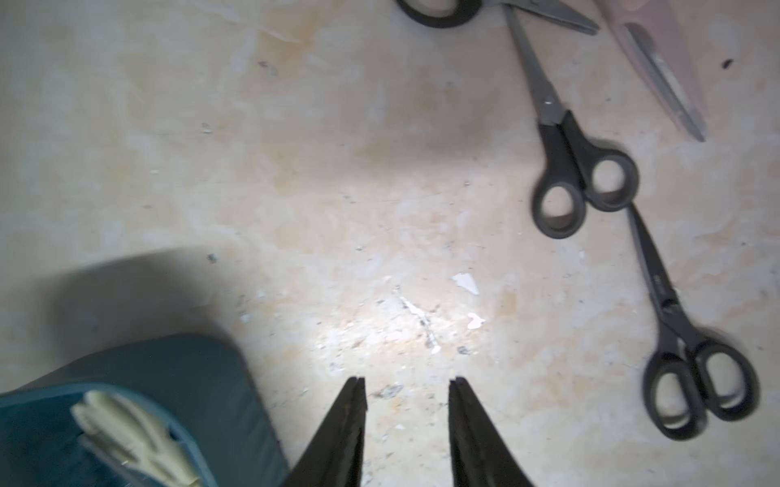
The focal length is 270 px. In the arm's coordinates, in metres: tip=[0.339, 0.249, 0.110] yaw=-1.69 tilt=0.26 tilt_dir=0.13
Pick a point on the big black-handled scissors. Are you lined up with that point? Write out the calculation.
Big black-handled scissors: at (683, 362)
Going straight down, the gripper lands at: (406, 286)
Offset right in the picture ≈ 0.190 m
Offset up in the picture ≈ -0.045 m
Picture right, in the arm's axes = (cos(yaw), sin(yaw)) = (cos(-1.69), sin(-1.69)) = (-0.119, -0.993)
Picture up, in the arm's axes = (-sin(yaw), cos(yaw)) = (0.993, -0.119)
Move = offset right × picture right + offset up × picture up = 0.190 × (-0.119, -0.993) + (-0.045) × (0.993, -0.119) = (-0.067, -0.183) m
Target = tip + move = (0.339, 0.249) + (-0.067, -0.183) = (0.272, 0.066) m
Length of the move = √((-0.067)² + (-0.183)²) = 0.195 m
Lined up (within 0.02 m)? 0.195 ≥ 0.02, so no
